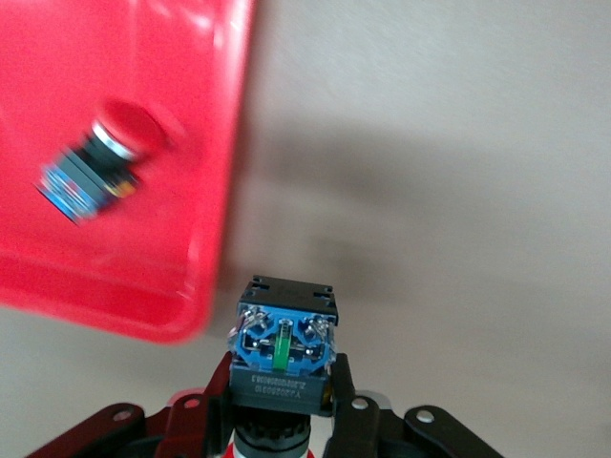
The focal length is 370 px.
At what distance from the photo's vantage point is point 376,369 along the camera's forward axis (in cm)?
28.4

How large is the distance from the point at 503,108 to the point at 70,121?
27.1 centimetres

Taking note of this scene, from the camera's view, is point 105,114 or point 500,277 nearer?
point 105,114

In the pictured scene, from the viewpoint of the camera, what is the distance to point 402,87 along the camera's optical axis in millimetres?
214

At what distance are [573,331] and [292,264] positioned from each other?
0.201 metres

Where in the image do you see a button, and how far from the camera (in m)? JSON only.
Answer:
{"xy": [283, 348], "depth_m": 0.124}

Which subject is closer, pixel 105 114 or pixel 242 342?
pixel 242 342

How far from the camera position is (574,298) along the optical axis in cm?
24.6

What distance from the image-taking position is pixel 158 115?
0.233 metres

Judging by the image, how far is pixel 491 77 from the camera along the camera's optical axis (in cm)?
20.8

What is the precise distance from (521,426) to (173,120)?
0.342 metres

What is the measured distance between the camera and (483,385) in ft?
0.913

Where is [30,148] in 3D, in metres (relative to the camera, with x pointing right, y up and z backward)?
(-0.190, 0.058, -0.250)

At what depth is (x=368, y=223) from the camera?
24.5 cm

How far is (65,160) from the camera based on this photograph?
0.733 ft

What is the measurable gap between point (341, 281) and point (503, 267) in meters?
0.108

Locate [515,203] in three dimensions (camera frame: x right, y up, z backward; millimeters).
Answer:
(129, 18, -230)

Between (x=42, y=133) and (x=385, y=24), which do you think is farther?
(x=42, y=133)
